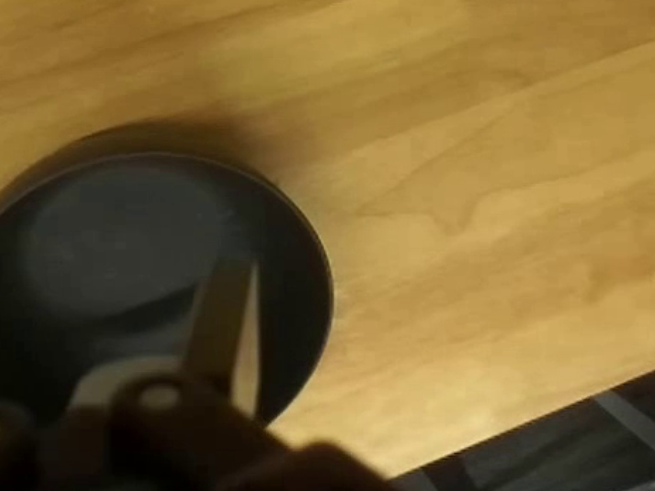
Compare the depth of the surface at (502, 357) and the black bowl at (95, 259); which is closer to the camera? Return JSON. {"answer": "black bowl at (95, 259)"}
